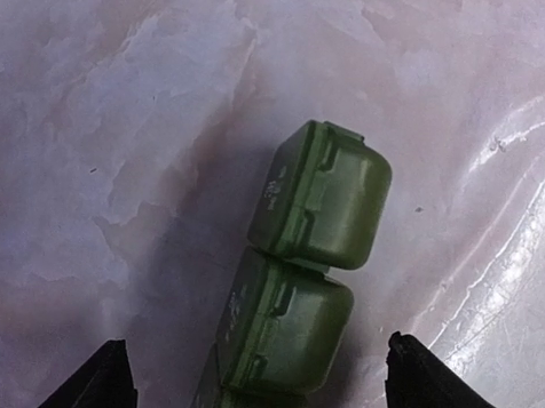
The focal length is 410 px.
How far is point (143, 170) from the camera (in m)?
0.120
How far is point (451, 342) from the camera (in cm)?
10.7
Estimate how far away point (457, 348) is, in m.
0.106
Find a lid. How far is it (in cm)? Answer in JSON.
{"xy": [320, 205], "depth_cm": 8.4}
